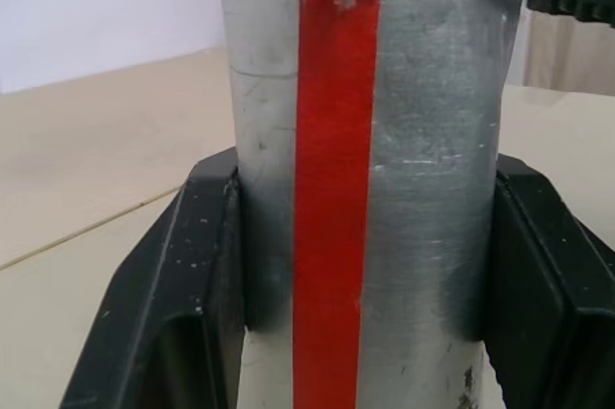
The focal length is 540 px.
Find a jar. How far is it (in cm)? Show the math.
Pixel: (363, 198)
Opposite edges: (236, 130), (499, 117)
Apparent size = √((499 − 236)² + (130 − 117)²) = 263 px
Physical size ≈ 3.5 cm
Depth = focal length × physical size / apparent size = 540 × 3.5 / 263 = 7.2 cm
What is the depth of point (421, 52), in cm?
6.2
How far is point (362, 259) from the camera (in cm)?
6.9
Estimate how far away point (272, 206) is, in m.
0.074
